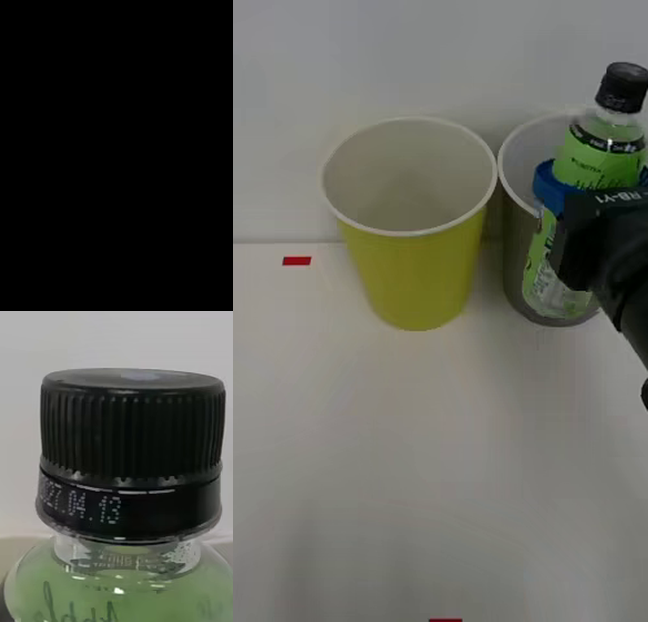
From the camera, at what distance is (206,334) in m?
0.323

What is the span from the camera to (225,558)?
37.4 centimetres

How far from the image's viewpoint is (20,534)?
42.1 cm

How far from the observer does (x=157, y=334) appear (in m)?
0.329

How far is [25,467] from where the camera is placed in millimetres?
389

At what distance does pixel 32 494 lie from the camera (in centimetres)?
40.0

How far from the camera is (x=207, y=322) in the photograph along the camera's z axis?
1.049ft

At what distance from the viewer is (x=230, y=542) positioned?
1.238 feet

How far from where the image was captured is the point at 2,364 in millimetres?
358
